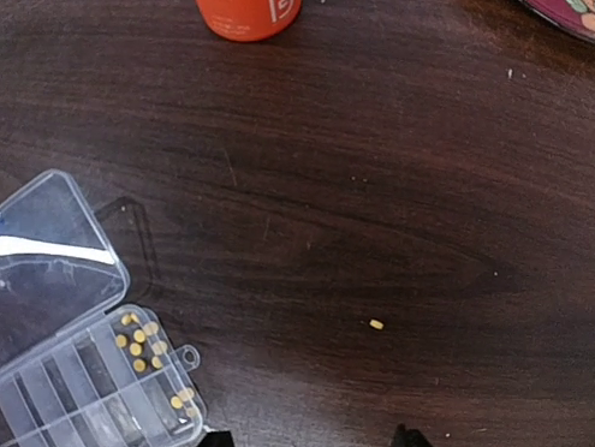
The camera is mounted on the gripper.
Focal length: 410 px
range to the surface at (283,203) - 182 mm
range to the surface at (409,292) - 175 mm
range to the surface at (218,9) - 167 mm
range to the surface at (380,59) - 191 mm
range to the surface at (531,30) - 191 mm
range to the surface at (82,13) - 204 mm
